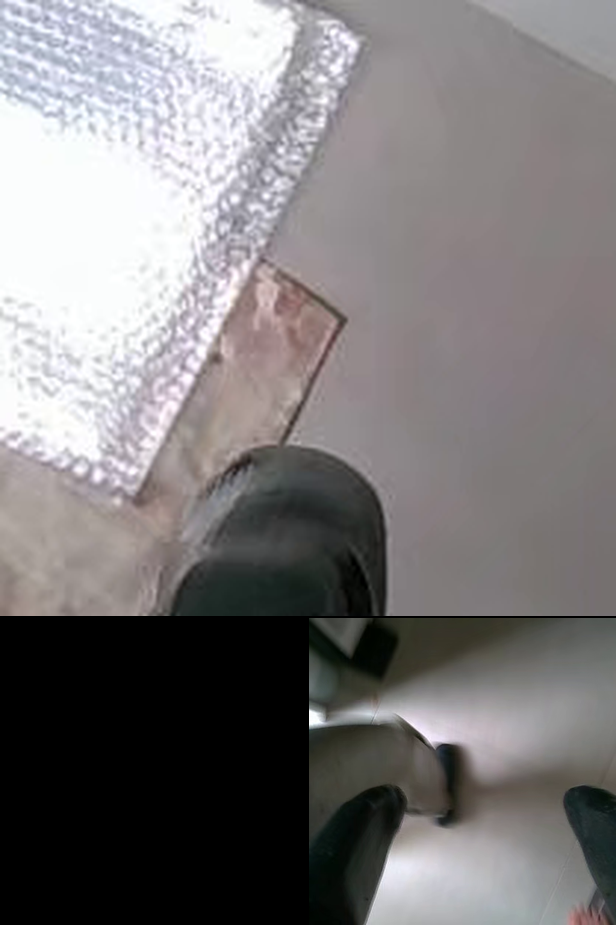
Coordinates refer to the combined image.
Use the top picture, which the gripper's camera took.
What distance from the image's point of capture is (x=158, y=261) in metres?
0.707

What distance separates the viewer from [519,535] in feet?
2.149

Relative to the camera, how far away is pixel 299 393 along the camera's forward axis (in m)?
0.689

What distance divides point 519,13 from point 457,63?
0.054 metres

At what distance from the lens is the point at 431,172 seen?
671 millimetres

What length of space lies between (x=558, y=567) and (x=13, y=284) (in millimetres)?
350

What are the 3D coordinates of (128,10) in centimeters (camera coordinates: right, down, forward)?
(-9.5, -16.2, 71.1)

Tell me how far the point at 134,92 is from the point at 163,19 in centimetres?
4.3

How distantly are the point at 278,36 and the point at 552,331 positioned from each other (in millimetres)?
221

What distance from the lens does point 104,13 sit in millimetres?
715

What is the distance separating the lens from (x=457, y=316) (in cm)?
66.6

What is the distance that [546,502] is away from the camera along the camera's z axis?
2.137 feet

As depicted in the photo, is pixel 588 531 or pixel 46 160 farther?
pixel 46 160

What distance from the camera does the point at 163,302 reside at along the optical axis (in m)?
0.706

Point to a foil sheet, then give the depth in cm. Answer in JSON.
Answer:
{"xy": [13, 122], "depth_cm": 72.8}

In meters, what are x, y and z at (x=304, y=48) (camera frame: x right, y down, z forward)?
(0.001, -0.140, 0.687)

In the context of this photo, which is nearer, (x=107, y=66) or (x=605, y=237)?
(x=605, y=237)
